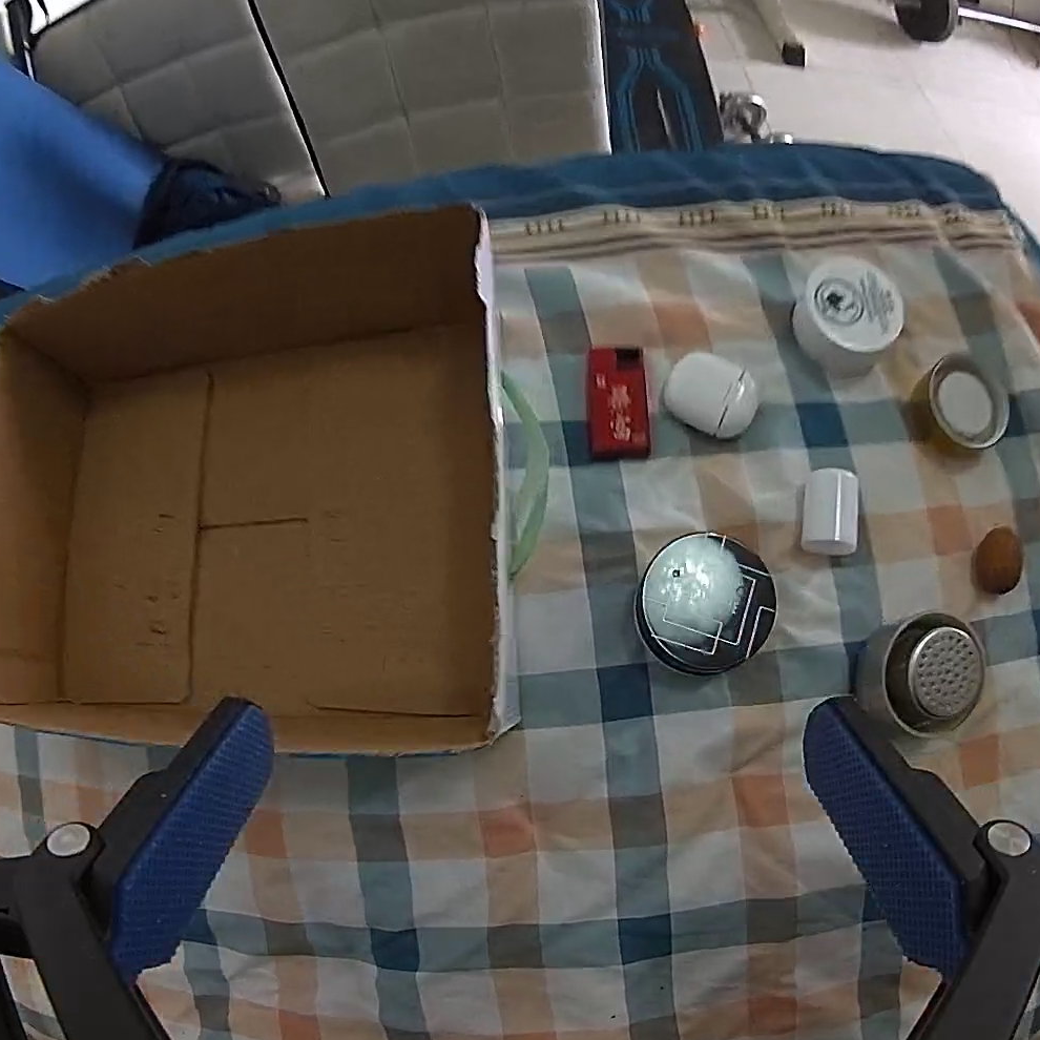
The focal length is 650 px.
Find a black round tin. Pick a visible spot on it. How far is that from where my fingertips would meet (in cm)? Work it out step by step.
Where the fingertips would meet: pixel (536, 681), depth: about 13.1 cm
Black round tin: pixel (706, 602), depth: about 33.0 cm
Forward = object depth - fingertip depth = 33.0 - 13.1 = 19.9 cm
Right of the fingertips: about 8.9 cm
Down from the fingertips: about 1.2 cm
Total distance = sqrt(forward^2 + right^2 + down^2) = sqrt(19.9^2 + 8.9^2 + 1.2^2) = 21.8 cm
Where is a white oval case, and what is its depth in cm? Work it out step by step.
Position in the image: (708, 394)
Opposite edges: (668, 375), (756, 415)
Size in pixels = sqrt((756 - 668)^2 + (415 - 375)^2) = 97 px
Physical size: about 5.8 cm
Distance = focal length * physical size / size in pixels = 650 * 5.8 / 97 = 38.9 cm
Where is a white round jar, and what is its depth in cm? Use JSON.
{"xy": [848, 314], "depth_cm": 35.5}
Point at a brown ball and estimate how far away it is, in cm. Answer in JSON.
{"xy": [998, 559], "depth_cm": 32.6}
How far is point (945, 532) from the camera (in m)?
0.345
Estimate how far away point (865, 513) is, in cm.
35.4
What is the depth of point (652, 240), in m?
0.402
